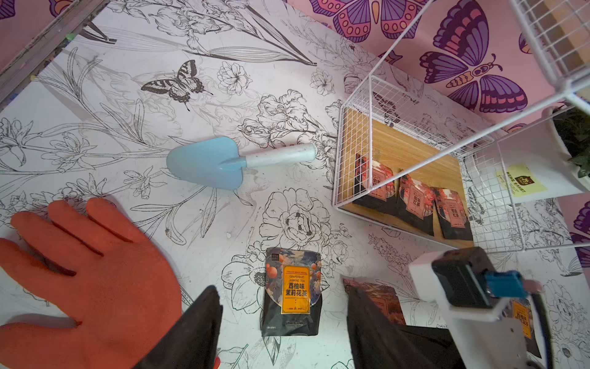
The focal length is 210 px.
A vertical line sweeps across the photo from left to right. Which does it reach last, the orange glove at (x=89, y=281) or the blue trowel at (x=208, y=161)?
=> The blue trowel
A crop window is centered on the orange glove at (x=89, y=281). To re-center it on the blue trowel at (x=208, y=161), which way should it slide, right or left?
=> Right
